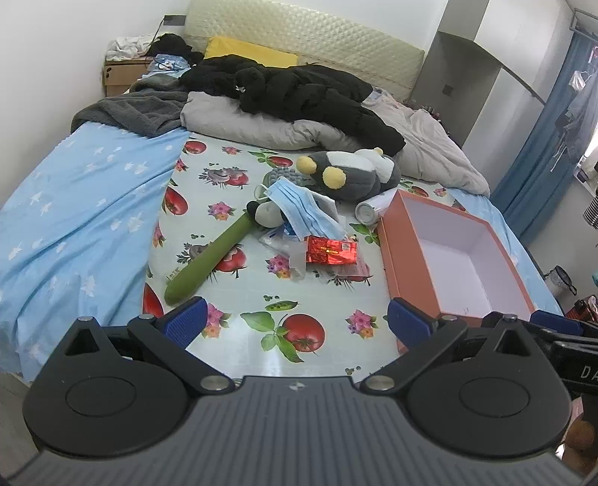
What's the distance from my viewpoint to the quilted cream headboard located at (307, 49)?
1730 mm.

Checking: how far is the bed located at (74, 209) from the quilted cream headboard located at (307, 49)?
1911 mm.

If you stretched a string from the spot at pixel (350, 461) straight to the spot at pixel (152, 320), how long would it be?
83 mm.

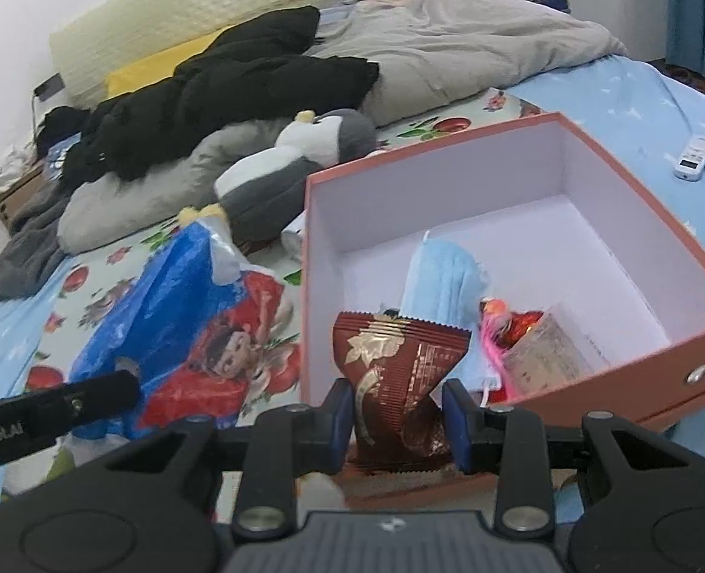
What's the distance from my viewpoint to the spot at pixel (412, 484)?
278 mm.

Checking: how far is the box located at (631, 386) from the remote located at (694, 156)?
482 mm.

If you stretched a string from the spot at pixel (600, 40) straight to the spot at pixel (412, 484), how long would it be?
1057 mm.

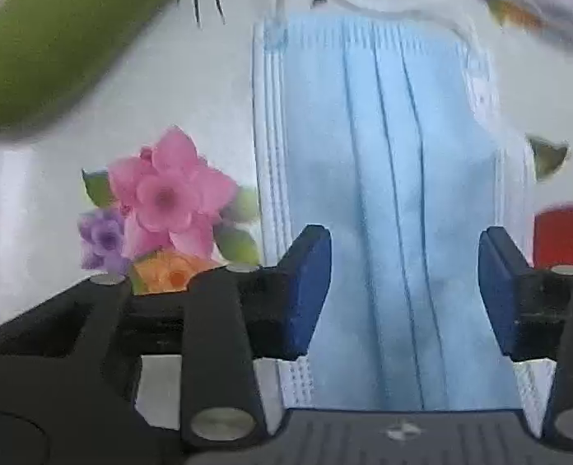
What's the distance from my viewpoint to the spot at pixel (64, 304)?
96 mm.

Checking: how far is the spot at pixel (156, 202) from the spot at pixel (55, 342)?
103 mm.

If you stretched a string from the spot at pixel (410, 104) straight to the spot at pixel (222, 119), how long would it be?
61 mm.

